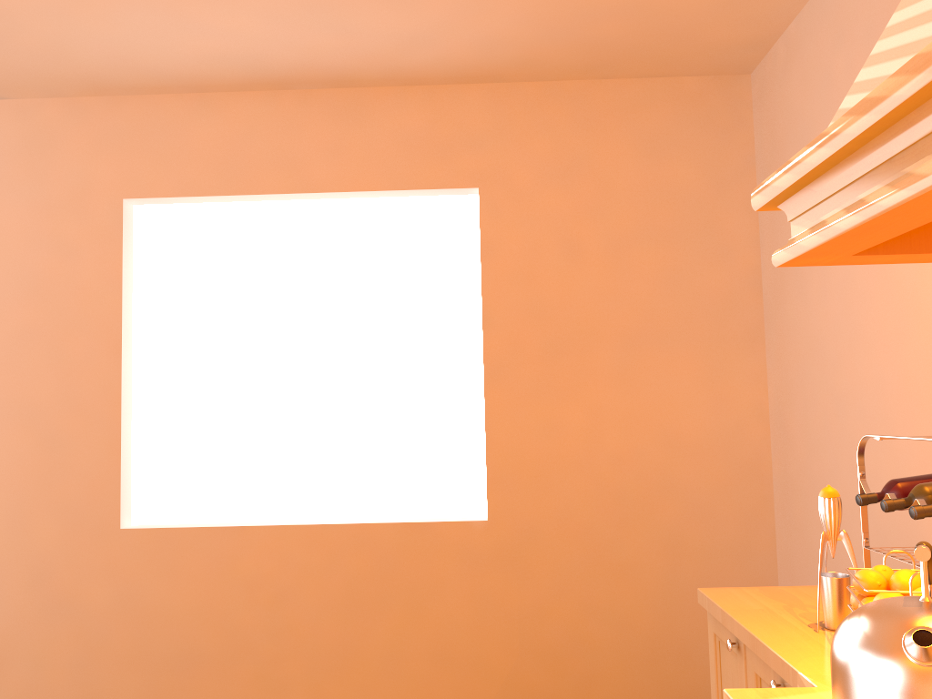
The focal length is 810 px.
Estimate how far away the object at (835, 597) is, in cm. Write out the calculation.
Edge pixels: (833, 572), (835, 631)
True size ≈ 11.9 cm
Size in pixels = √((835 − 833)² + (631 − 572)²) = 59 px
Distance from the camera = focal length × true size / size in pixels = 810 × 11.9 / 59 = 163.4 cm
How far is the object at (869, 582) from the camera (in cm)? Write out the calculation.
Edge pixels: (851, 582), (887, 582)
True size ≈ 6.5 cm
Size in pixels = 887 − 851 = 36 px
Distance from the camera = focal length × true size / size in pixels = 810 × 6.5 / 36 = 146.2 cm
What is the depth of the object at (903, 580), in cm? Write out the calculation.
Edge pixels: (888, 582), (920, 582)
True size ≈ 5.7 cm
Size in pixels = 920 − 888 = 32 px
Distance from the camera = focal length × true size / size in pixels = 810 × 5.7 / 32 = 144.3 cm
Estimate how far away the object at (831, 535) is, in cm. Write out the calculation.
Edge pixels: (835, 488), (833, 630)
True size ≈ 29.1 cm
Size in pixels = √((835 − 833)² + (630 − 488)²) = 142 px
Distance from the camera = focal length × true size / size in pixels = 810 × 29.1 / 142 = 166.0 cm
